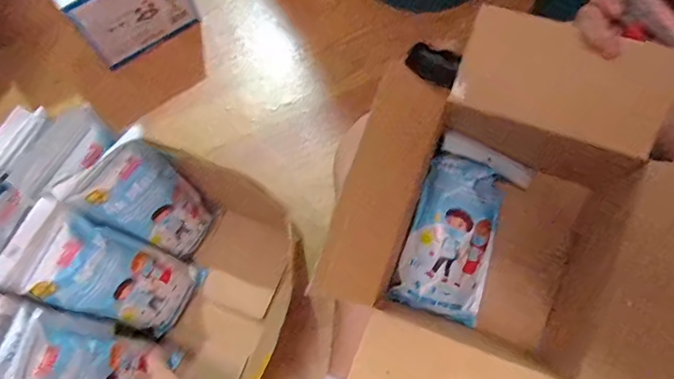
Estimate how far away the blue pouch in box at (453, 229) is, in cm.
49.3
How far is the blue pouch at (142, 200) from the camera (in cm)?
56.6
